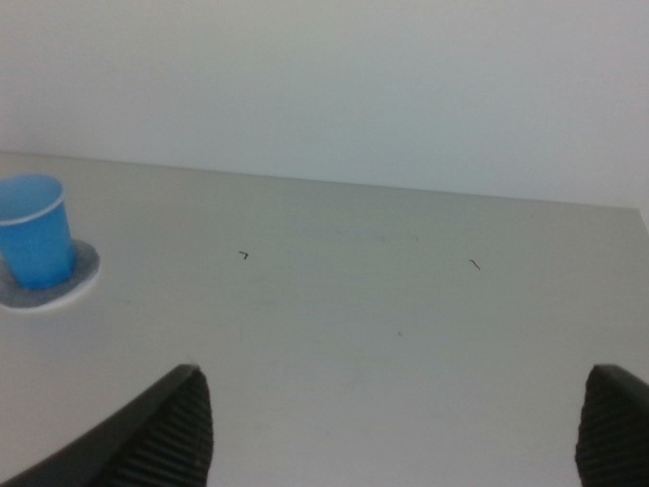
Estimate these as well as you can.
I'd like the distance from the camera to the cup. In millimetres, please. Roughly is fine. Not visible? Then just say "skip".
Roughly 462 mm
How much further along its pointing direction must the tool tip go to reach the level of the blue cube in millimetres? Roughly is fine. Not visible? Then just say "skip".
skip
